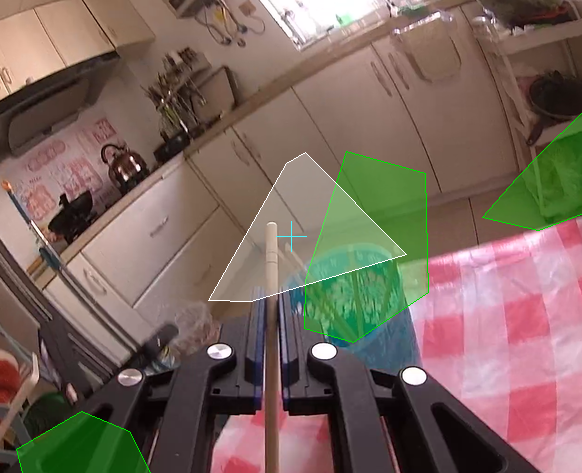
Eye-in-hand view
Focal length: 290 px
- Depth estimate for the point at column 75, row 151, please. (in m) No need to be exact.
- Roughly 1.4 meters.
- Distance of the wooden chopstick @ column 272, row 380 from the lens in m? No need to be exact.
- Around 0.1 meters.
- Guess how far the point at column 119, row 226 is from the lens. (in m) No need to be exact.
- Maybe 1.1 meters.
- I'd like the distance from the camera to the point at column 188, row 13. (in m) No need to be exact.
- I'd say 1.3 meters.
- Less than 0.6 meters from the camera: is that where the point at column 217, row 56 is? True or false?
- False
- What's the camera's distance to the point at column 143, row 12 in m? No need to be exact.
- Somewhere near 1.4 meters.
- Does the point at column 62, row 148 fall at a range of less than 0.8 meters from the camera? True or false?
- False
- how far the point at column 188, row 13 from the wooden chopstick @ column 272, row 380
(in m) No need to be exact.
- 1.9 meters or so.
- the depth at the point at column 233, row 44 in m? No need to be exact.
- Around 1.5 meters.
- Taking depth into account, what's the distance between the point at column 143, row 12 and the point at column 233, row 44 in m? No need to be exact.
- 0.8 meters or so.
